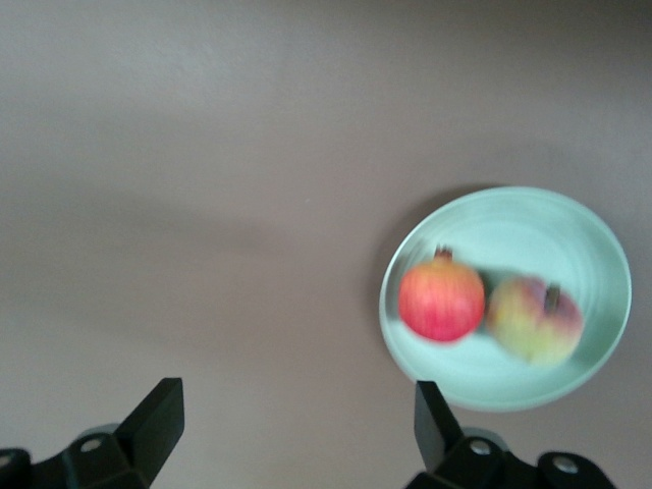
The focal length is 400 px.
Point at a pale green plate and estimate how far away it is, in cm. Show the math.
Pixel: (503, 231)
Edge pixels: (380, 299), (630, 299)
Size in the image = 630 - 380 = 250 px
Actual size ≈ 22.7 cm
Distance = focal length * actual size / size in the image = 400 * 22.7 / 250 = 36.3 cm
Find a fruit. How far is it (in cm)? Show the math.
Pixel: (440, 290)
Edge pixels: (411, 268), (473, 330)
Size in the image = sqrt((473 - 411)^2 + (330 - 268)^2) = 88 px
Actual size ≈ 7.3 cm
Distance = focal length * actual size / size in the image = 400 * 7.3 / 88 = 33.2 cm
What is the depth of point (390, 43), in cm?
34.6
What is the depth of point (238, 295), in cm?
43.5
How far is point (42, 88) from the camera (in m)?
0.398
